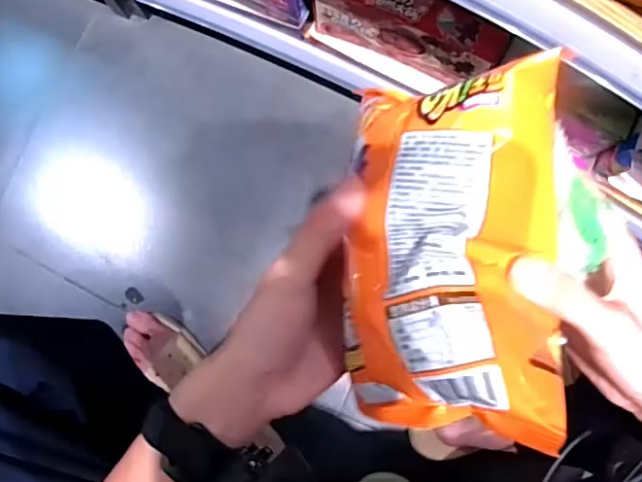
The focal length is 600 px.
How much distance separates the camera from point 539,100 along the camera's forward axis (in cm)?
24.6

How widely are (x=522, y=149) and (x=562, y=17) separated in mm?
193

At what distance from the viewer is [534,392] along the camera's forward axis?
22.6cm

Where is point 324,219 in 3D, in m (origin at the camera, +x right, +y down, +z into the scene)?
(0.002, -0.010, 0.274)

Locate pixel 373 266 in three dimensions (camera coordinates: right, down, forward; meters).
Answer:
(0.023, 0.011, 0.265)

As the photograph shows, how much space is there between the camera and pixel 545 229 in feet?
0.864

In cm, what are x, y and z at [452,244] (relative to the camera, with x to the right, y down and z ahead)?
(5.8, 0.1, 26.2)

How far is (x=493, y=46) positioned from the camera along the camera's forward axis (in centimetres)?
55.7

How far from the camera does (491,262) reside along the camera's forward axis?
0.268 meters

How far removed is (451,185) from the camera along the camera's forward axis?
0.248 metres

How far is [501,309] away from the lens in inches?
9.69

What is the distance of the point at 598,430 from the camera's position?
0.464 metres

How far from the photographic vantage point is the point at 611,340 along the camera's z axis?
0.264 m
